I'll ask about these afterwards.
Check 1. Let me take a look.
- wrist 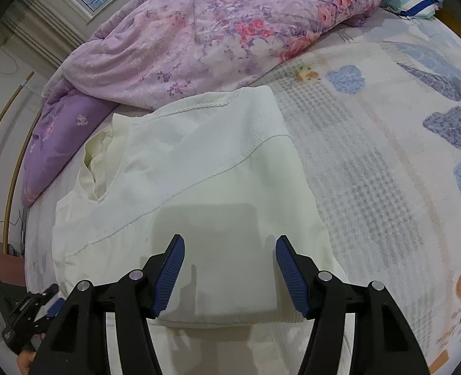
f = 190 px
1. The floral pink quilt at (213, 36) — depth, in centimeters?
approx. 22.7 cm
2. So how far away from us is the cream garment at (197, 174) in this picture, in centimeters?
approx. 18.9 cm
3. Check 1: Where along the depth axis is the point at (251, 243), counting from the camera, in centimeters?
approx. 14.2 cm
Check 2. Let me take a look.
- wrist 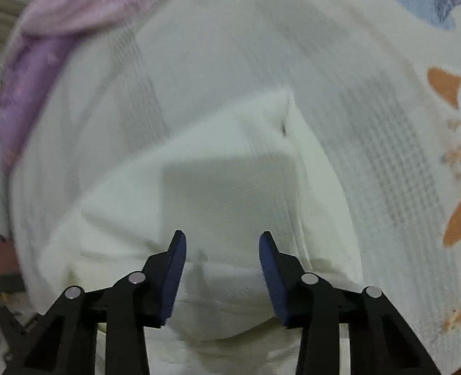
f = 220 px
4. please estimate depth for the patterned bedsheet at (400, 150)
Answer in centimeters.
approx. 13.5 cm
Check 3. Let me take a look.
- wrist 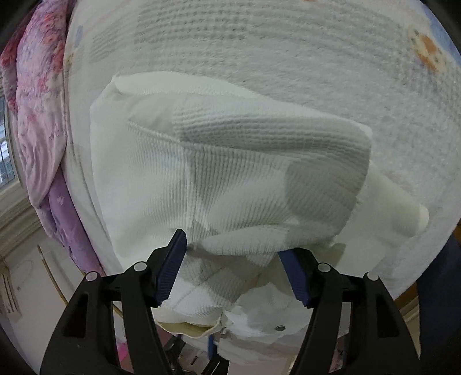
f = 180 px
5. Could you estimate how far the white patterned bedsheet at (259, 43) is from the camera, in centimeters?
approx. 9.1 cm
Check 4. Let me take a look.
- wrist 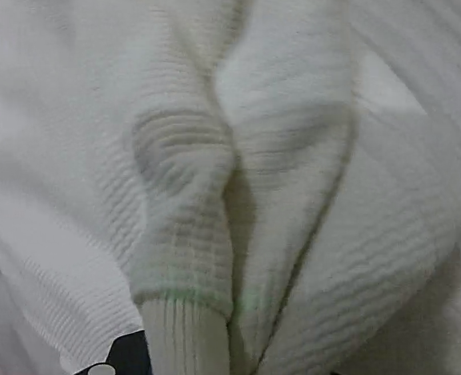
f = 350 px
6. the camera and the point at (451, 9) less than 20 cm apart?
yes
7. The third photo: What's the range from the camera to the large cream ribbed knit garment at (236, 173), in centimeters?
approx. 9.4 cm
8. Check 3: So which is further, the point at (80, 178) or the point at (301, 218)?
the point at (80, 178)
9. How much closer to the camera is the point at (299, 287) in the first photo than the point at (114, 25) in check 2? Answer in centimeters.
21.9 cm
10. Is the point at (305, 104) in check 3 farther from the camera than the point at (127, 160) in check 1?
no
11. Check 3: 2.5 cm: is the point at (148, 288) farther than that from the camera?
yes
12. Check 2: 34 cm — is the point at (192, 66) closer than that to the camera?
yes
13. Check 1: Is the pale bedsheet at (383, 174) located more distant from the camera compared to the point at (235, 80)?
no
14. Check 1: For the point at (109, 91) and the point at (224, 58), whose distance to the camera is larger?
the point at (109, 91)
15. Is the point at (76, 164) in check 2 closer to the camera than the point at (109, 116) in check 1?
yes
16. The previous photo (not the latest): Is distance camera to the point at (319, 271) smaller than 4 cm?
no
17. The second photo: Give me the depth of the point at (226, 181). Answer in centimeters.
approx. 17.2 cm
